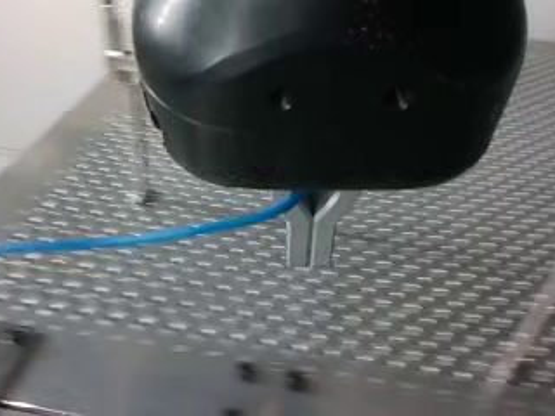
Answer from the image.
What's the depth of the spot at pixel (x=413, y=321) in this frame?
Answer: Roughly 0.351 m
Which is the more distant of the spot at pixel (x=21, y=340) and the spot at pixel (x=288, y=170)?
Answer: The spot at pixel (x=21, y=340)
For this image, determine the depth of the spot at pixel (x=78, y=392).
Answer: Roughly 0.291 m
